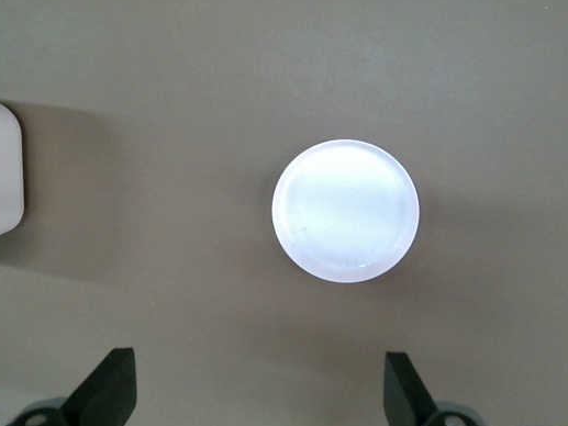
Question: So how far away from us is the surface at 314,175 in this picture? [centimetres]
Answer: 54.3

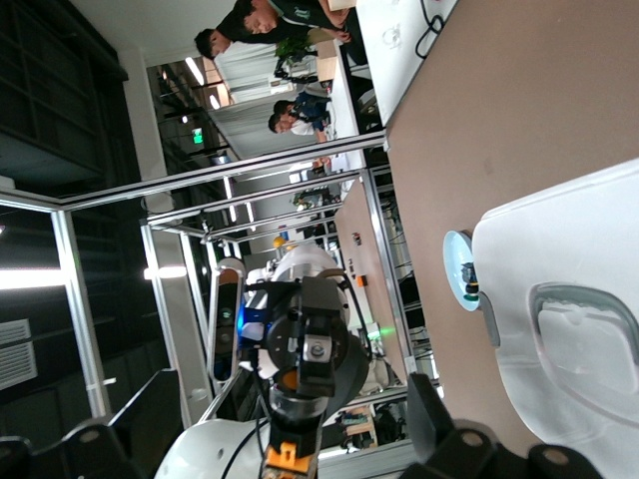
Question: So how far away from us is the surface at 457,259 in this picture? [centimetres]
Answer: 89.2

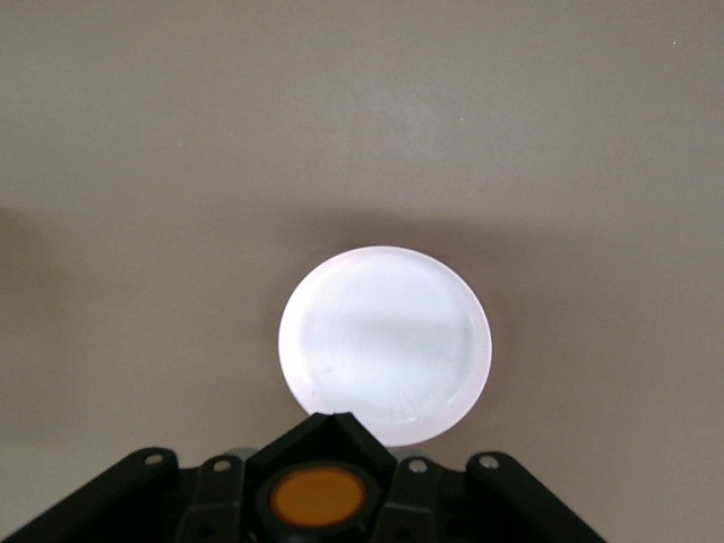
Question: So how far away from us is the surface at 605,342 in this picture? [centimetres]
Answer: 37.1

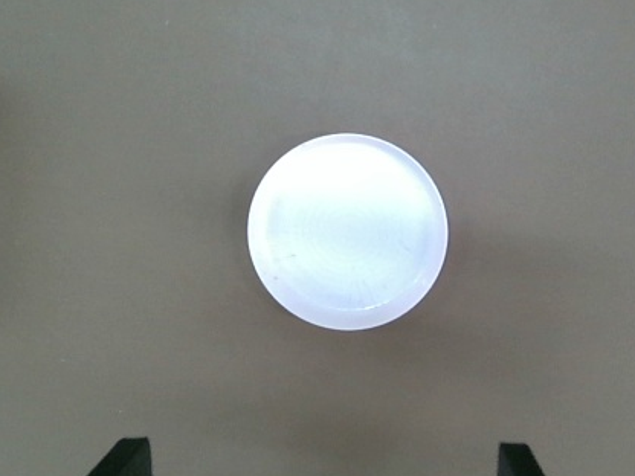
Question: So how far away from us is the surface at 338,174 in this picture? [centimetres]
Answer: 54.5

